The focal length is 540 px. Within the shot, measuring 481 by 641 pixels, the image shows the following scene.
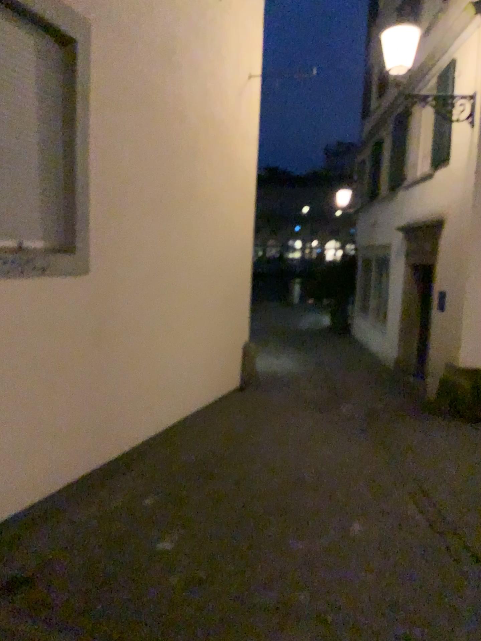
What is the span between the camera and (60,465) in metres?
3.39

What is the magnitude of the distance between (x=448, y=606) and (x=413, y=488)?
1.65 meters

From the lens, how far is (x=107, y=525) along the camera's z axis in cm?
311

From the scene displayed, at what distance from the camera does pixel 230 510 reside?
11.3ft

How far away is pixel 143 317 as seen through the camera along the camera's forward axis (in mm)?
4418

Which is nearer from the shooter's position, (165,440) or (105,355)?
(105,355)

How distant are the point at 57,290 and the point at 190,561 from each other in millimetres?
1710

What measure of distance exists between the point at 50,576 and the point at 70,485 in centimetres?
108

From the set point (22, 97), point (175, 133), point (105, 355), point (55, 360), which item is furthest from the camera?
point (175, 133)

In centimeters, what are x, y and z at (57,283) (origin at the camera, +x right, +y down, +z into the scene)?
(-109, -18, 323)

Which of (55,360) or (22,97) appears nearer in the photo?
(22,97)

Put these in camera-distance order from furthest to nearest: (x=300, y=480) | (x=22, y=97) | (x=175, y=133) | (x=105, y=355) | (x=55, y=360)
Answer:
(x=175, y=133) → (x=300, y=480) → (x=105, y=355) → (x=55, y=360) → (x=22, y=97)

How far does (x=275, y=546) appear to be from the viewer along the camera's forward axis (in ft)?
9.86

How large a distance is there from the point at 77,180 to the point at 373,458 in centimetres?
343

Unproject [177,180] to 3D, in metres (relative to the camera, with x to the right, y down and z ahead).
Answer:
(-0.57, -1.23, 4.94)

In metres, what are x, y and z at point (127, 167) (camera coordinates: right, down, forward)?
(-0.83, -1.08, 4.00)

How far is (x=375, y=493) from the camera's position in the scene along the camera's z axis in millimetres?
3980

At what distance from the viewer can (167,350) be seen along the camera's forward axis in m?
5.00

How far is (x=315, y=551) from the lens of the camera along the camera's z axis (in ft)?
9.77

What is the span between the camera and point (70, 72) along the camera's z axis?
3260 mm

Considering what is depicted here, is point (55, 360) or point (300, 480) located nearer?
point (55, 360)

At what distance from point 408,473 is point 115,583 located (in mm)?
2818

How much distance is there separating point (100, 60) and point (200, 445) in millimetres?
3173
